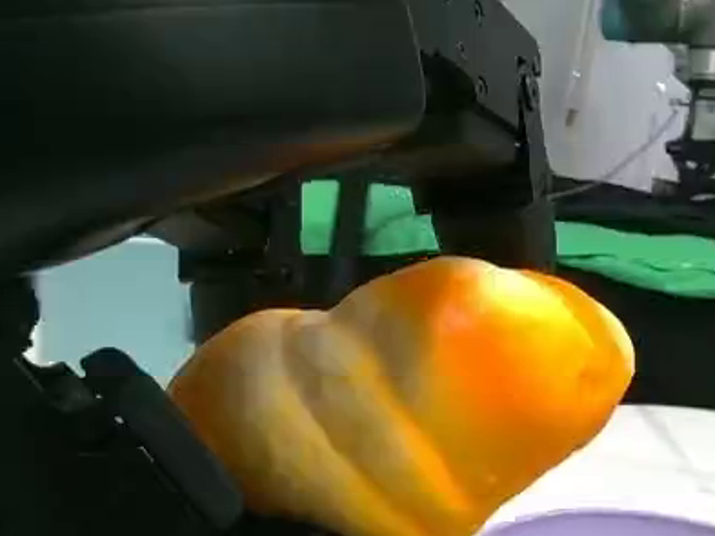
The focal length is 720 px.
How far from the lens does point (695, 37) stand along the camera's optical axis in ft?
2.722

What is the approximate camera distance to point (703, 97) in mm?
853

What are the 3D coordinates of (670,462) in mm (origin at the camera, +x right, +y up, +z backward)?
(181, -113, -393)

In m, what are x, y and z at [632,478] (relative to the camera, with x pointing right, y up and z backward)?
(0.147, -0.114, -0.365)

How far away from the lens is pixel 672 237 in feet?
2.319

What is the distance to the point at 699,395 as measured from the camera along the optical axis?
1.610 ft

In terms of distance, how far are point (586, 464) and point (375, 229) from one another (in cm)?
23.2

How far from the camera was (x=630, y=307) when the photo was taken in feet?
1.636

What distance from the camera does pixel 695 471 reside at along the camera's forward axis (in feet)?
1.251

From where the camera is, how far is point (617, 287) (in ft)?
1.651

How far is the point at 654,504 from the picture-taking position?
0.337 m

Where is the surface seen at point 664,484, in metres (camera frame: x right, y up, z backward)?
(0.165, -0.117, -0.363)

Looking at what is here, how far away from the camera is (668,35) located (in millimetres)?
848
